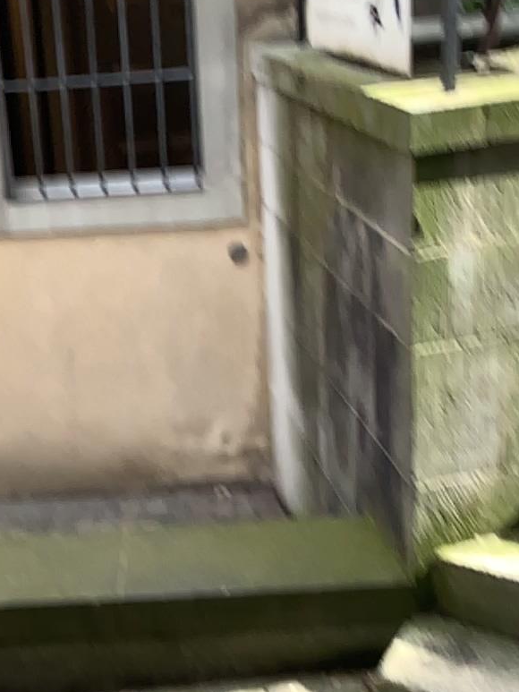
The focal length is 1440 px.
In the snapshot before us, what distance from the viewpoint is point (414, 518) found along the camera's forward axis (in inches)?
150

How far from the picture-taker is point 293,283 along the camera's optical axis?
4204mm

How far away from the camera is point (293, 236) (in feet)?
13.7

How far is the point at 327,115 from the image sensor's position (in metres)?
3.90

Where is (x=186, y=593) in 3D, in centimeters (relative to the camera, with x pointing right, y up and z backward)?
(-19, -66, -381)

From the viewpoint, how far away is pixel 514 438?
380 centimetres

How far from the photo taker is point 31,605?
3784mm

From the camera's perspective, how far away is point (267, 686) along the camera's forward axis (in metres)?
3.72

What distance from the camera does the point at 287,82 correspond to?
4.07 m

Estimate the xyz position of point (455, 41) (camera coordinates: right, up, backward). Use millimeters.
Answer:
(497, 776, -3893)

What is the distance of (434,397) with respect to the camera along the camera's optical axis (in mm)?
3686
